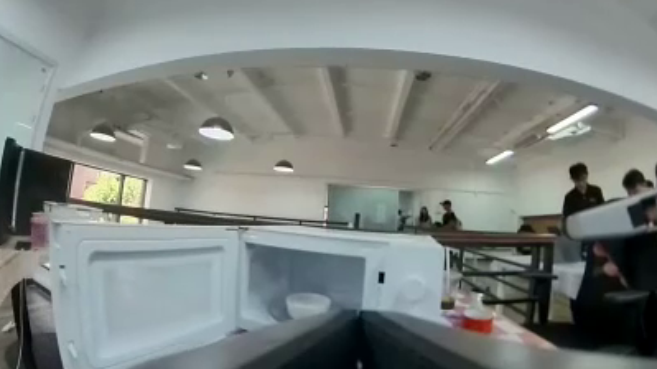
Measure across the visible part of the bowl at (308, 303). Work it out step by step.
Physical size ≈ 9.4 cm
Opposite edges: (287, 307), (330, 302)
Size in the image = √((330 − 287)² + (307 − 302)²) = 43 px
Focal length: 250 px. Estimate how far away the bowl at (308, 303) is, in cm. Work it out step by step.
Depth = focal length × physical size / size in the image = 250 × 9.4 / 43 = 54.7 cm
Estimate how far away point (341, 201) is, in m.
5.70
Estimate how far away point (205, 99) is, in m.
4.60
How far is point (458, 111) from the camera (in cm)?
479.0
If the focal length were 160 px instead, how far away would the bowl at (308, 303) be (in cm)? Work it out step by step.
Depth = focal length × physical size / size in the image = 160 × 9.4 / 43 = 35.0 cm
